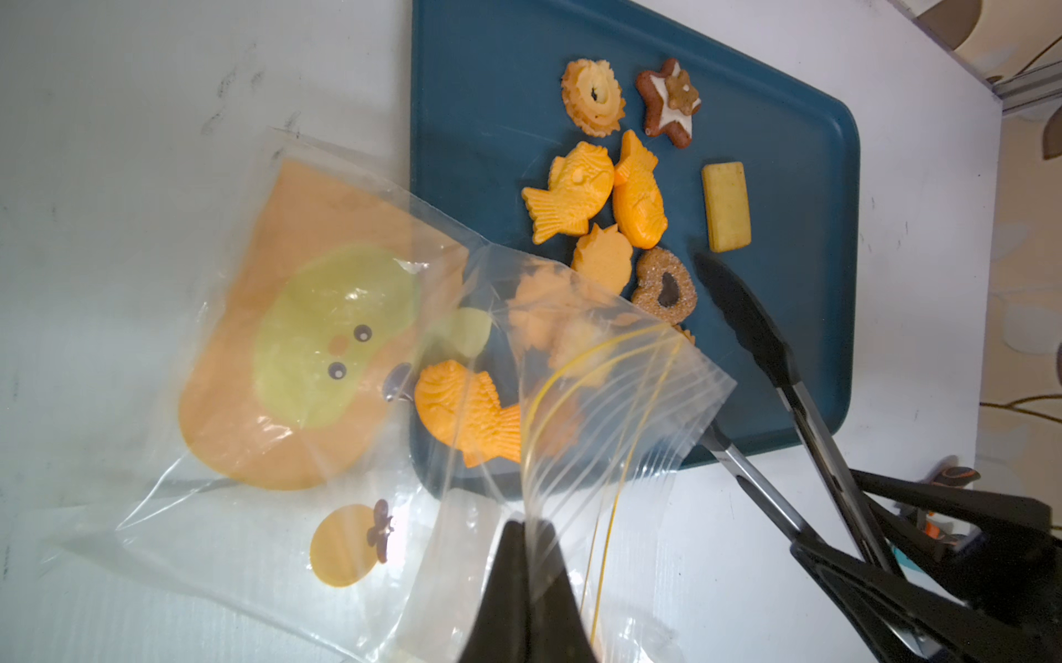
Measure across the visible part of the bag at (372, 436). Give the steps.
Physical span ≈ 29.2 cm
Edges: (189, 343), (654, 580)
Span in the image = √((654 − 189)² + (580 − 343)²) = 522 px
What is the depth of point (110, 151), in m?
0.14
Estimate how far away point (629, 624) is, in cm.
24.8
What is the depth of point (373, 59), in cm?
17.3
